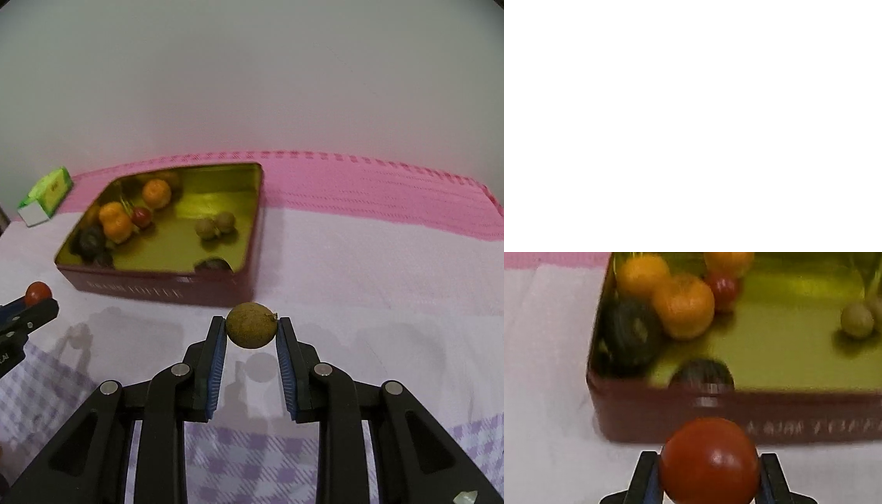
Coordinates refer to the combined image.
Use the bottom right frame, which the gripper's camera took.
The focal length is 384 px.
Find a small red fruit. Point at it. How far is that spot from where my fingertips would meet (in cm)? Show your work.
Where the fingertips would meet: pixel (707, 463), depth: about 13.1 cm
Small red fruit: pixel (710, 476), depth: about 10.2 cm
Ahead = object depth - fingertip depth = 10.2 - 13.1 = -2.9 cm
Right of the fingertips: about 0.1 cm
Down from the fingertips: about -0.4 cm
Distance = sqrt(ahead^2 + right^2 + down^2) = sqrt((-2.9)^2 + 0.1^2 + (-0.4)^2) = 2.9 cm
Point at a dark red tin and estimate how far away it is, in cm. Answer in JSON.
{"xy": [786, 425], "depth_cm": 19.3}
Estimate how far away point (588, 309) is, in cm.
26.9
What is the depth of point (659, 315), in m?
0.238
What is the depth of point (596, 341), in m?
0.188
